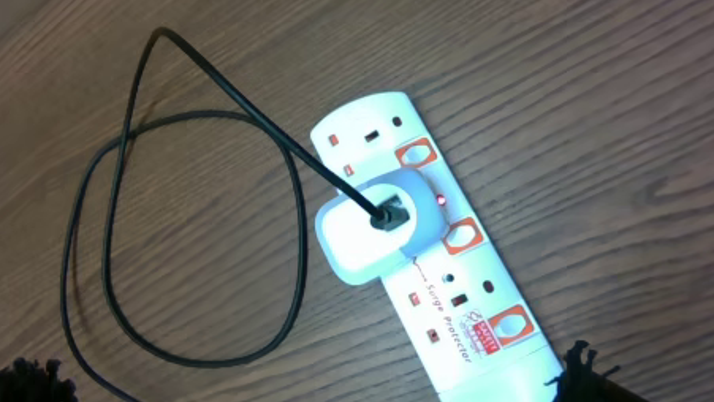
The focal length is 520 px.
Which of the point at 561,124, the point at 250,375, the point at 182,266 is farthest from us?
the point at 182,266

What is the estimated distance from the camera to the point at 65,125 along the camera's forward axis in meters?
0.425

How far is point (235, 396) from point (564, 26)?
12.59 inches

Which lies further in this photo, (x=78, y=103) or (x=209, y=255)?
(x=78, y=103)

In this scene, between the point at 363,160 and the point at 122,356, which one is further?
the point at 122,356

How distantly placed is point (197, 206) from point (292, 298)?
102 mm

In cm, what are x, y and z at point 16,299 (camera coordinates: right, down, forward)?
(-29.8, 8.7, 42.1)

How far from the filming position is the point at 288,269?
350 millimetres

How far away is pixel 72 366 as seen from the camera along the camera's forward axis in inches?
15.54

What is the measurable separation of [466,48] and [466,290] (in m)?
0.152

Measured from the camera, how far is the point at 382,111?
317 mm

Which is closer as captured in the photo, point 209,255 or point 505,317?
point 505,317

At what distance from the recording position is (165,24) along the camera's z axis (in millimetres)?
406

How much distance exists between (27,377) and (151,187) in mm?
332

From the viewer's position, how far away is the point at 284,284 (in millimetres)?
350

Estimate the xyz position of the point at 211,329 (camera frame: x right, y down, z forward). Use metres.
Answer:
(-0.106, 0.093, 0.362)

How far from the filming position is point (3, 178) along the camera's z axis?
0.441m

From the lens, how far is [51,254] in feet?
1.358

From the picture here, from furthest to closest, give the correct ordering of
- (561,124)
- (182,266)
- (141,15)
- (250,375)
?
(141,15) → (182,266) → (250,375) → (561,124)

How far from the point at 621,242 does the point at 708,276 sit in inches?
1.67

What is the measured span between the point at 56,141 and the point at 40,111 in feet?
0.120

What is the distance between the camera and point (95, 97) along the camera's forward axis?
41.9 cm

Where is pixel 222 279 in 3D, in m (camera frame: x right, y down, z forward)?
(-0.098, 0.057, 0.364)
